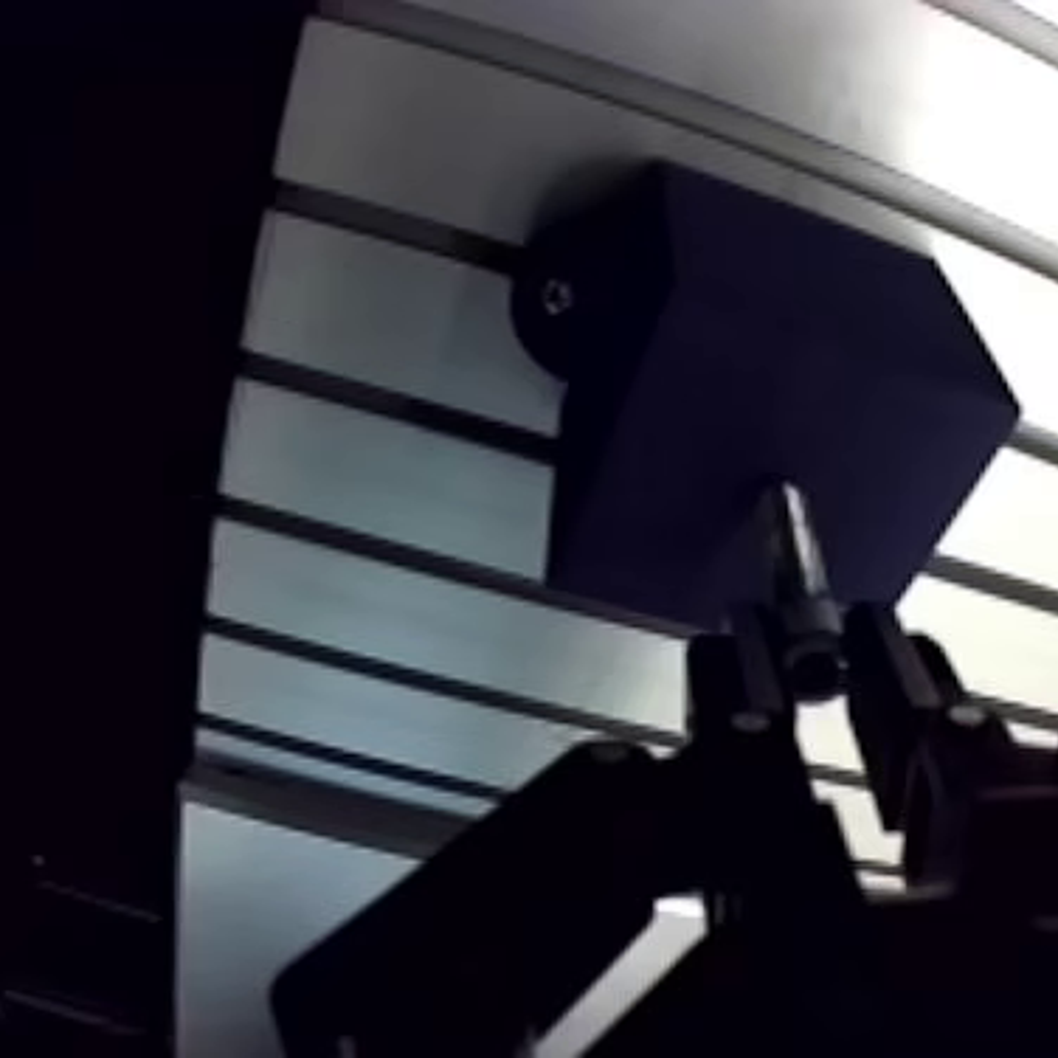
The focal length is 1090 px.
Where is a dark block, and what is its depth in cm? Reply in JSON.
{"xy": [761, 339], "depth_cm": 19.1}
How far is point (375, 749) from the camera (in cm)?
36.8
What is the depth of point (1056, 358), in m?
0.270
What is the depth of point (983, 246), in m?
0.254
